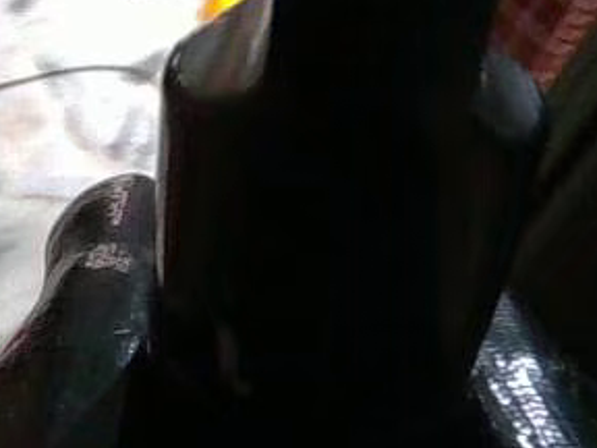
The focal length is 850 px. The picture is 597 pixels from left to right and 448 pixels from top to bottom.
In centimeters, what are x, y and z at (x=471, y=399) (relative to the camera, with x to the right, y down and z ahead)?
(1.2, 1.3, 6.5)

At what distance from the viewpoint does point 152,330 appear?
0.06 metres

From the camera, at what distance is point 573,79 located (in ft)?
3.39

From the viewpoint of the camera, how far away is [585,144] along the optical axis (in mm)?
1114

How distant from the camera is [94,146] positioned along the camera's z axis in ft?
4.38

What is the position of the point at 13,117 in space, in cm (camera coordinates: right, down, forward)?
(-45.8, -17.1, 130.5)

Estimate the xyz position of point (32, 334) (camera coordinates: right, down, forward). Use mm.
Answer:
(-21, 9, 64)

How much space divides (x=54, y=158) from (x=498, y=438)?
50.42 inches

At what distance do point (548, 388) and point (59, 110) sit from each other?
1379mm

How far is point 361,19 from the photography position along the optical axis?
0.06 meters

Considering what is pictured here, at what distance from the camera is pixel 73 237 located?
0.253 ft

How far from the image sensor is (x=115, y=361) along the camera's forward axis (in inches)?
2.42

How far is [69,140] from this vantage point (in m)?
1.32

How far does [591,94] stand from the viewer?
3.482ft
